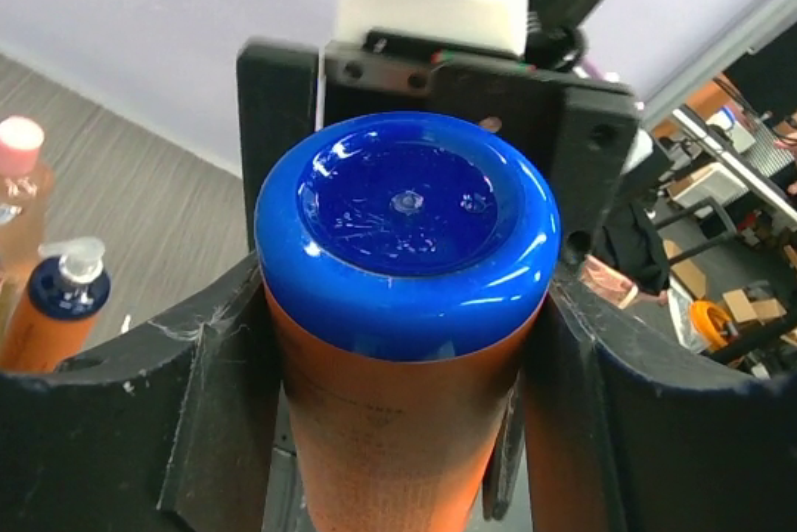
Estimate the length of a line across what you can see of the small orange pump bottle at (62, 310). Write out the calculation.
Actual size ≈ 5.2 cm
Opposite edges: (25, 292), (91, 325)
Size in the image = √((91 - 25)² + (325 - 292)²) = 74 px
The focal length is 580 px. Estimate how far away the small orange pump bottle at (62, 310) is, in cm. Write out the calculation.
Depth = focal length · actual size / size in the image = 580 · 5.2 / 74 = 40.8 cm
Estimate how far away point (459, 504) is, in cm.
14.2
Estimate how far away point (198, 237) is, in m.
0.70
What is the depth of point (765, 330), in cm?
295.1
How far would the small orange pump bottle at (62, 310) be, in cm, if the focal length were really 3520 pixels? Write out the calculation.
Depth = focal length · actual size / size in the image = 3520 · 5.2 / 74 = 247.4 cm
